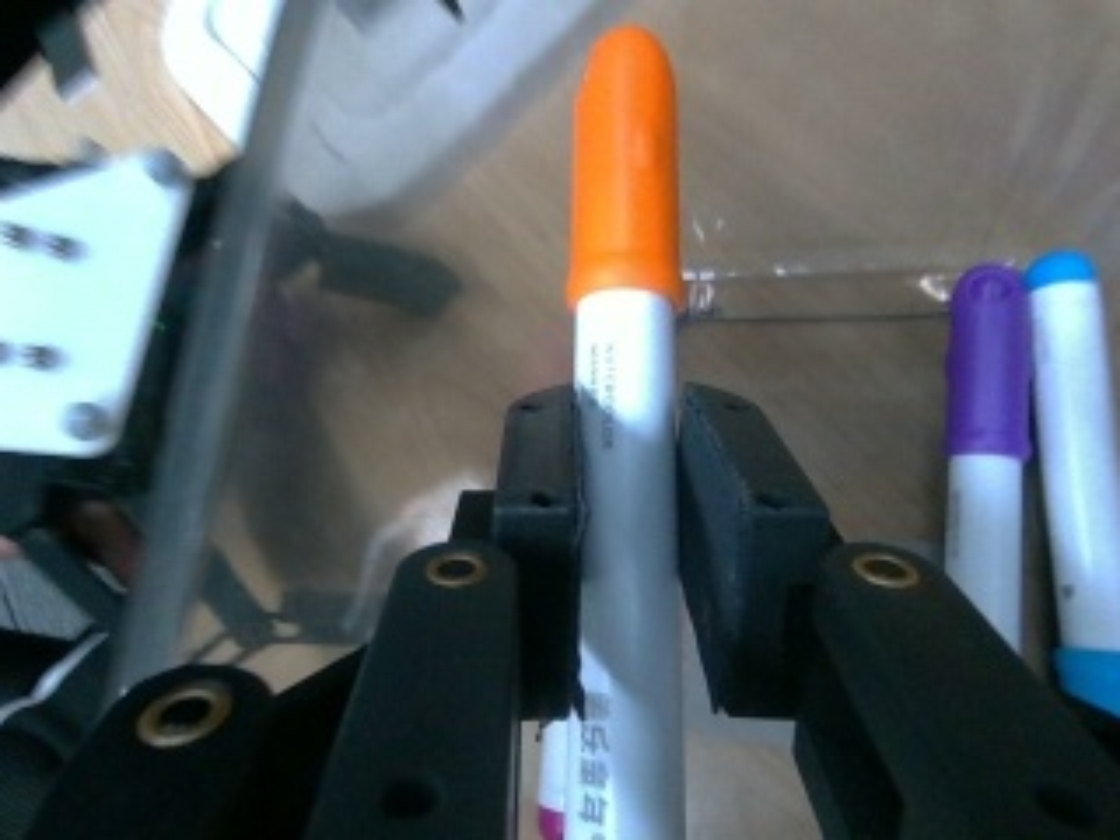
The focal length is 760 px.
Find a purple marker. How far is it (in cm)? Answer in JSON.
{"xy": [985, 421], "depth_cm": 16.9}
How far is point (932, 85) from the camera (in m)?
0.215
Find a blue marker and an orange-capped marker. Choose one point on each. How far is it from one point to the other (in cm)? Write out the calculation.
Blue marker: at (1083, 474), depth ≈ 16.3 cm
Orange-capped marker: at (621, 211), depth ≈ 11.1 cm
Offset across the image ≈ 11.3 cm
Depth offset = 16.3 - 11.1 = 5.2 cm
Straight-line distance = sqrt(offset across the image^2 + depth offset^2) = sqrt(11.3^2 + 5.2^2) = 12.4 cm
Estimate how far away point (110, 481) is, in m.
0.178
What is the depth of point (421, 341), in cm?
25.3
